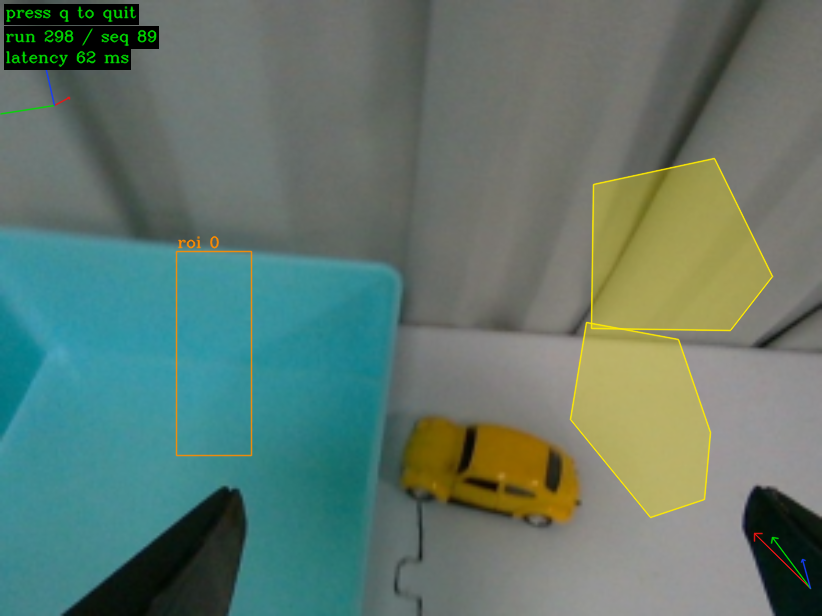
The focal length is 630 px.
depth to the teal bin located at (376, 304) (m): 0.355
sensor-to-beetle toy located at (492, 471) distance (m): 0.344
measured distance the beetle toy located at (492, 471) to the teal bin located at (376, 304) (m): 0.113
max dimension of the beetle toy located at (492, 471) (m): 0.104
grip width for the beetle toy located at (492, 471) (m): 0.051
